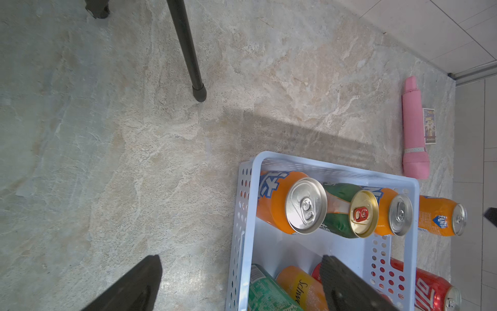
the orange can at pixel (292, 201) width, estimated:
7 centimeters
the red can at pixel (437, 296) / the orange can at pixel (292, 201) distance:
35 centimeters
